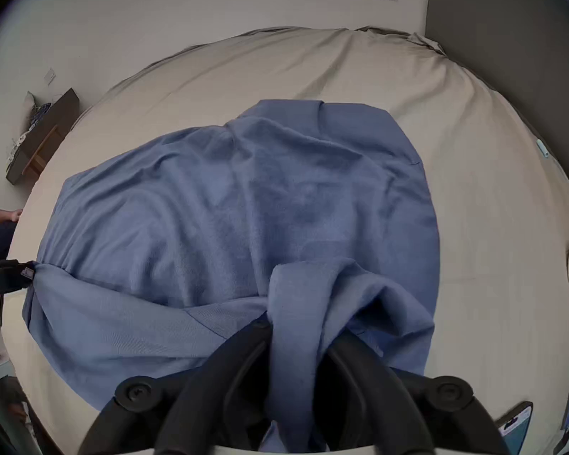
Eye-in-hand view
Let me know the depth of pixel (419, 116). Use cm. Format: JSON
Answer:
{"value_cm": 21.3}
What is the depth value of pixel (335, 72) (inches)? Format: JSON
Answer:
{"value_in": 11.7}
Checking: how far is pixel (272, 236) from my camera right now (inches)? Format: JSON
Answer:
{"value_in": 5.5}
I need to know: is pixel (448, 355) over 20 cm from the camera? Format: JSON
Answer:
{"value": false}
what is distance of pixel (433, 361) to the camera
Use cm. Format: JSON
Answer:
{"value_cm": 9.6}
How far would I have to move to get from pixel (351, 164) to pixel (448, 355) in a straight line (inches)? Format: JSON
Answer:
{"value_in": 6.9}
